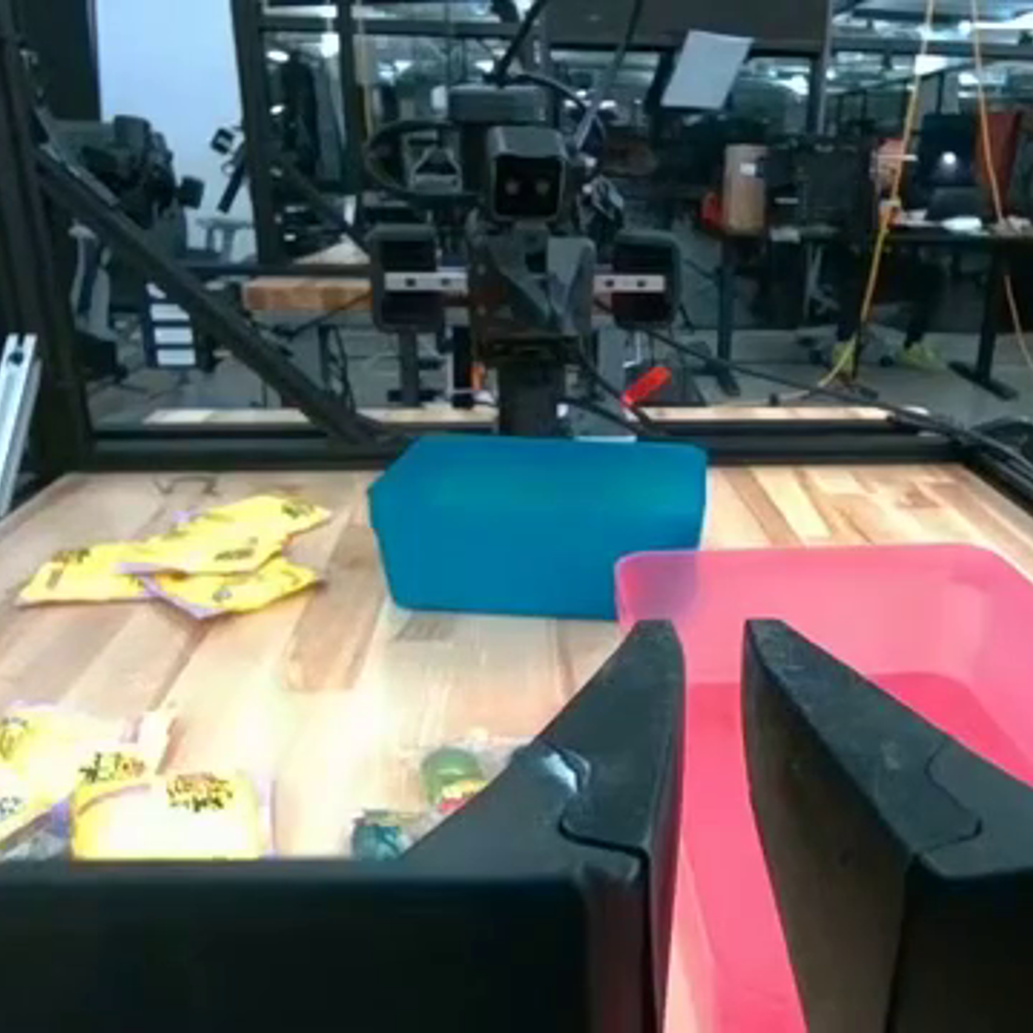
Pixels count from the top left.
Q1. To reach the blue bin at column 512, row 517, which way would the yellow packet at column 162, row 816 need to slide across the image, right or left?
A) left B) right
A1. B

Q2. To land on the blue bin at column 512, row 517, should the yellow packet move up or down on screen?
A) up B) down
A2. A

Q3. Using the blue bin at column 512, row 517 as the baseline, is the yellow packet closer to the camera or farther from it?
A) closer B) farther
A3. A

